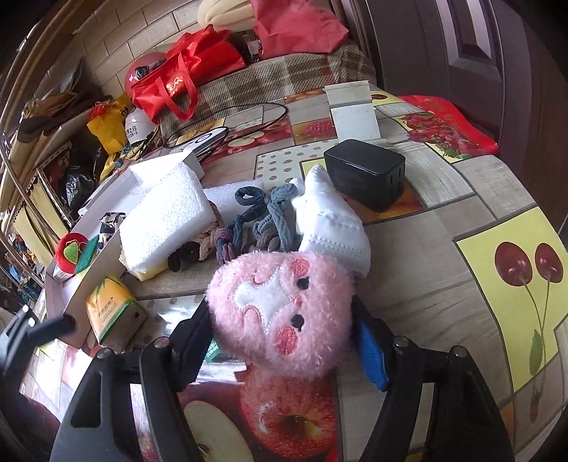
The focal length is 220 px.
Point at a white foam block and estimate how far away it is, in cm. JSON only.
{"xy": [166, 216], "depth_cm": 14.6}
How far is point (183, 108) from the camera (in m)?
0.567
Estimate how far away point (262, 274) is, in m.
0.096
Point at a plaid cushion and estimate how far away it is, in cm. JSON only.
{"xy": [284, 74], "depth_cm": 50.4}
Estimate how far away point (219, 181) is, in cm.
27.2
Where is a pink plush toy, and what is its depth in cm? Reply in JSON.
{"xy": [280, 309], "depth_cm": 8.6}
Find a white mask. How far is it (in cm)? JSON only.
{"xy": [329, 220], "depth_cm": 11.9}
